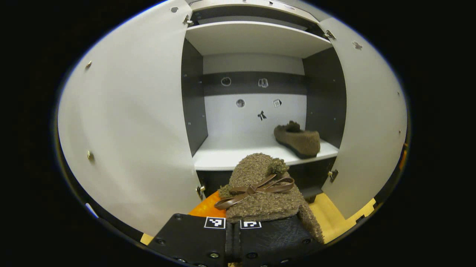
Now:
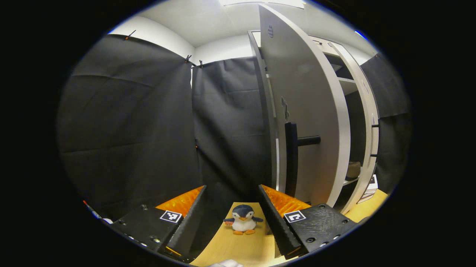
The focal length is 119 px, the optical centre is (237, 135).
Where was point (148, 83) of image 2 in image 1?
out of view
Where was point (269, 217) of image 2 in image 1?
on the gripper
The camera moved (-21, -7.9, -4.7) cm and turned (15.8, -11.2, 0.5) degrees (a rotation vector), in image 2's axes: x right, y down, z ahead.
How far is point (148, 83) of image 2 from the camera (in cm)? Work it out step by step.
In image 1: out of view, so can't triangulate
Depth ≈ 47.2 cm
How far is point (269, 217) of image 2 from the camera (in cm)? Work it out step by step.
In image 1: it moves with the camera, so can't triangulate
Depth ≈ 8.3 cm
